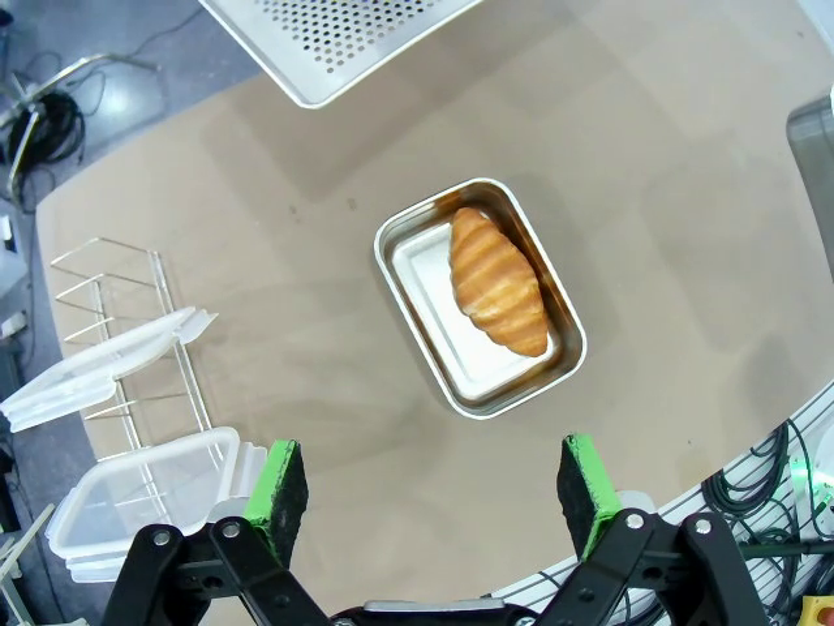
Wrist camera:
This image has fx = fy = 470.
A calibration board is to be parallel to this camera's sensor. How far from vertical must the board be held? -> 86°.
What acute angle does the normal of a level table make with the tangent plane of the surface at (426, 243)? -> 86°.
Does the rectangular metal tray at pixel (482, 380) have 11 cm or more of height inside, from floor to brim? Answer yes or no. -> No.
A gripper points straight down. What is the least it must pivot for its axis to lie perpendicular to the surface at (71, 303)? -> 0°.
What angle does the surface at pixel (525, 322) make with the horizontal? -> 23°.
